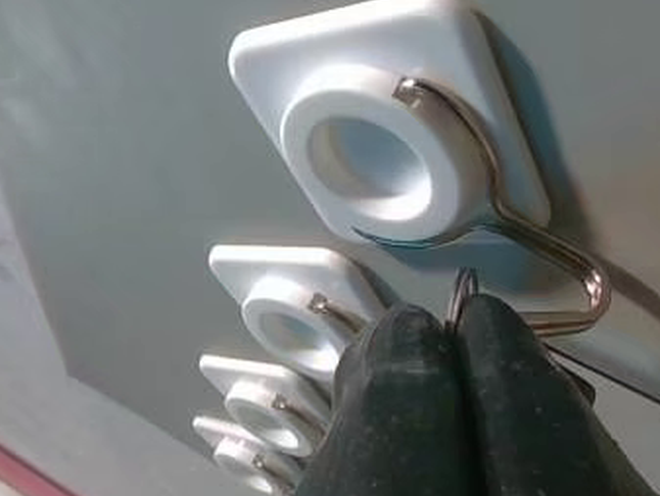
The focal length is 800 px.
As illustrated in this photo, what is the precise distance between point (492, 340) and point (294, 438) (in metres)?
0.185

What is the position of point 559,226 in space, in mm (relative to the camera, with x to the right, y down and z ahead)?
(36, -3, 122)

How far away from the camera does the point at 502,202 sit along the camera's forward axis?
121 mm

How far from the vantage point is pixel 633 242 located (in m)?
0.115

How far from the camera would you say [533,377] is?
7.4 centimetres

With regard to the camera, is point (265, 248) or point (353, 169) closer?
point (353, 169)

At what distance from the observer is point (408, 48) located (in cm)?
11.0

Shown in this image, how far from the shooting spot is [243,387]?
9.87 inches

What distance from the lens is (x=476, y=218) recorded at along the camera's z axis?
0.124 meters

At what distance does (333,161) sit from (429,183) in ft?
0.065

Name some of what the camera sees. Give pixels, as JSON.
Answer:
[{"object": "thin ring", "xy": [463, 293]}]

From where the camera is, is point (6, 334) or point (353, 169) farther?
point (6, 334)

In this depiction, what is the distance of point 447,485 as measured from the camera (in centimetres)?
6.3

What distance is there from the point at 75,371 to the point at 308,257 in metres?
0.287

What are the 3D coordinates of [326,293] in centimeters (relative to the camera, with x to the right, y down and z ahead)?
(-0.1, 1.0, 17.6)

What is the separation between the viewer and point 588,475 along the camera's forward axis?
0.206 ft

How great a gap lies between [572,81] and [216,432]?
24.8 cm

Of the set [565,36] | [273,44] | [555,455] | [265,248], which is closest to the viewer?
[555,455]
